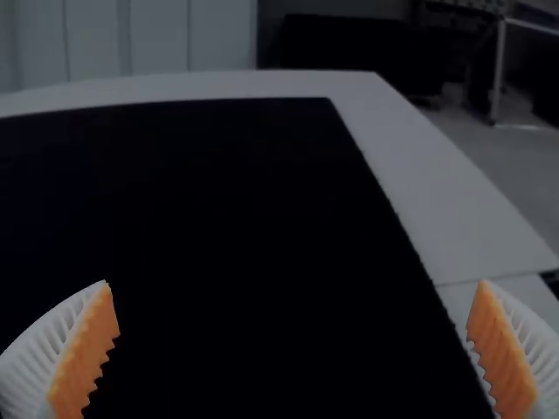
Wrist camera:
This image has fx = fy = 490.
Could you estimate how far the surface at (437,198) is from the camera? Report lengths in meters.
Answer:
0.587 m.
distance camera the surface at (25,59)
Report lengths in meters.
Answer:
3.191 m.
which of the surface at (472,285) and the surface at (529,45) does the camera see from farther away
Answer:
The surface at (529,45).
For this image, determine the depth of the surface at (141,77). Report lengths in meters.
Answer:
1.045 m.
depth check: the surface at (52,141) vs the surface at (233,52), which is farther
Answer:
The surface at (233,52).
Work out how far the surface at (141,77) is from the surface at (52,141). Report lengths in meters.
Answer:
0.423 m.
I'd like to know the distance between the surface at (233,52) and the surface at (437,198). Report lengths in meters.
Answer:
3.136 m.
